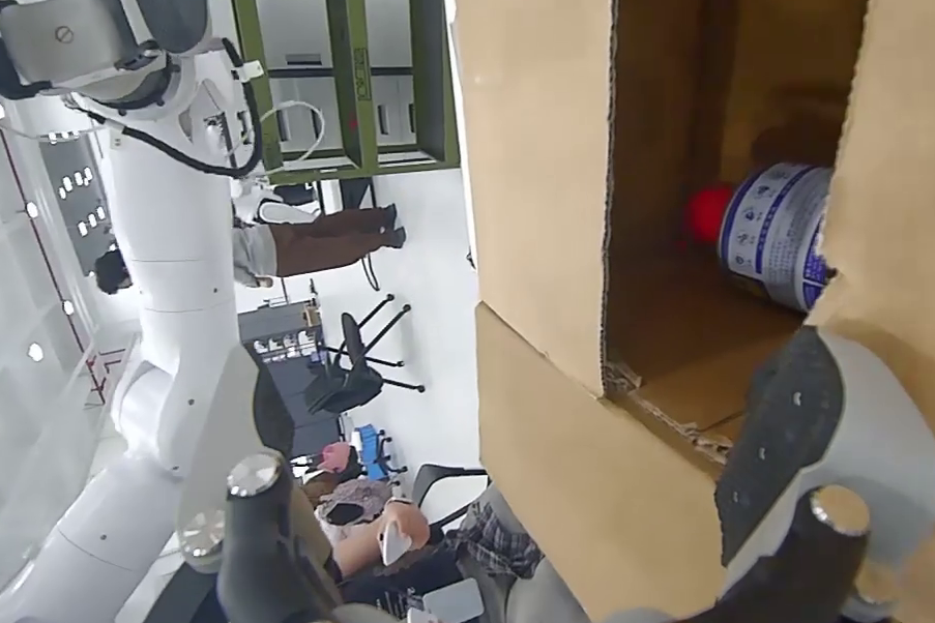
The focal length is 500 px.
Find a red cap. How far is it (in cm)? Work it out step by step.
Position in the image: (709, 212)
Endpoints: (696, 240), (714, 184)
Size in the image = sqrt((714 - 696)**2 + (240 - 184)**2) = 59 px
Physical size ~ 3.1 cm
Depth = focal length * physical size / size in the image = 500 * 3.1 / 59 = 26.3 cm
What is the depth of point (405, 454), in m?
4.026
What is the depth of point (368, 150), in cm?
169.4
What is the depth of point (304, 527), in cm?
8.5
